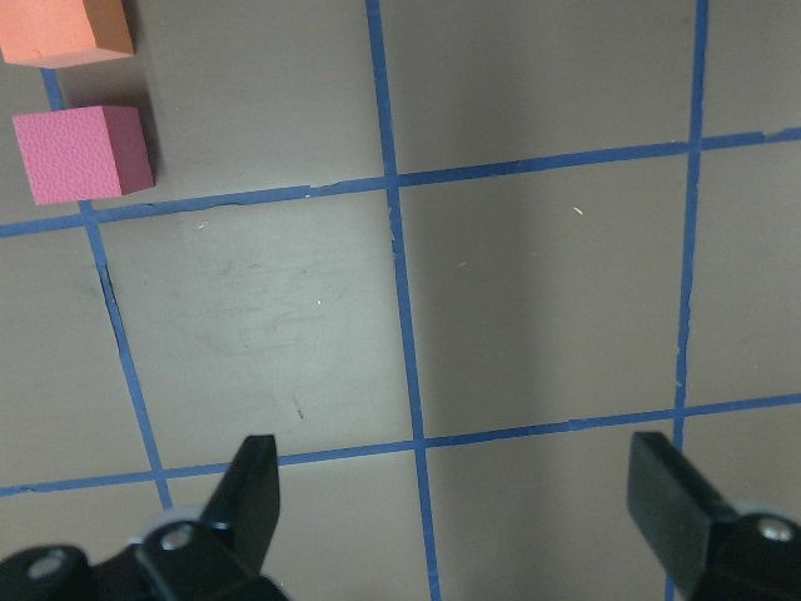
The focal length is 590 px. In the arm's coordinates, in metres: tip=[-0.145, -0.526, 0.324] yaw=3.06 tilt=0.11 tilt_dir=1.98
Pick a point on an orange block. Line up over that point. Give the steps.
Orange block: pixel (61, 29)
Going straight down, the gripper lands at: (413, 225)
Offset right in the image ≈ -0.224 m
Offset up in the image ≈ 0.141 m
Image right, in the arm's axes = (cos(yaw), sin(yaw)) = (cos(3.06), sin(3.06)) = (-0.997, 0.082)
Image up, in the arm's axes = (-sin(yaw), cos(yaw)) = (-0.082, -0.997)
Move = offset right * image right + offset up * image up = -0.224 * (-0.997, 0.082) + 0.141 * (-0.082, -0.997) = (0.212, -0.159) m
Target = tip + move = (-0.145, -0.526) + (0.212, -0.159) = (0.067, -0.685) m
Length of the move = sqrt(0.212^2 + (-0.159)^2) = 0.265 m
Lined up before moving (within 0.02 m)? 0.265 >= 0.02, so no
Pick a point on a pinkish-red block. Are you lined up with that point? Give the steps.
Pinkish-red block: pixel (83, 154)
Going straight down, the gripper lands at: (413, 225)
Offset right in the image ≈ -0.220 m
Offset up in the image ≈ 0.064 m
Image right, in the arm's axes = (cos(yaw), sin(yaw)) = (cos(3.06), sin(3.06)) = (-0.997, 0.082)
Image up, in the arm's axes = (-sin(yaw), cos(yaw)) = (-0.082, -0.997)
Move = offset right * image right + offset up * image up = -0.220 * (-0.997, 0.082) + 0.064 * (-0.082, -0.997) = (0.214, -0.082) m
Target = tip + move = (-0.145, -0.526) + (0.214, -0.082) = (0.069, -0.608) m
Length of the move = sqrt(0.214^2 + (-0.082)^2) = 0.229 m
Lined up (within 0.02 m)? 0.229 >= 0.02, so no
